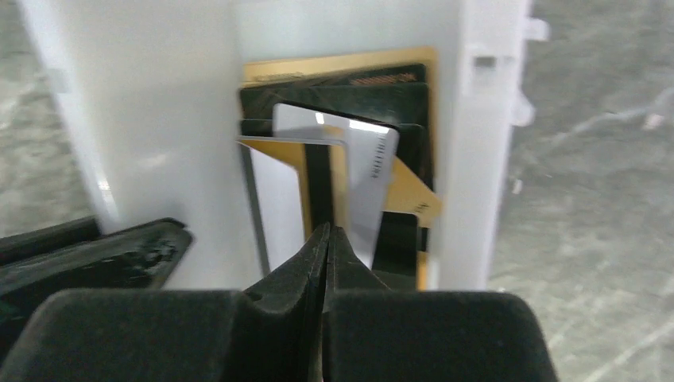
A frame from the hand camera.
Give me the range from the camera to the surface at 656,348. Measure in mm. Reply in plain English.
Measured from the camera, the surface at 656,348 is 222 mm away.
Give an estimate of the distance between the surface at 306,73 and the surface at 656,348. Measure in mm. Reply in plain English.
The surface at 656,348 lies at a distance from the surface at 306,73 of about 278 mm.
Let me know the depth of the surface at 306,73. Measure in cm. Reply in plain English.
The range from the camera to the surface at 306,73 is 14.4 cm.
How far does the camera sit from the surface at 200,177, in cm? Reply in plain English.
The distance between the lens and the surface at 200,177 is 13.6 cm.
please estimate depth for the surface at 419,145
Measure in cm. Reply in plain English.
The camera is separated from the surface at 419,145 by 13.4 cm.
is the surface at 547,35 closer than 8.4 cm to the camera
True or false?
False
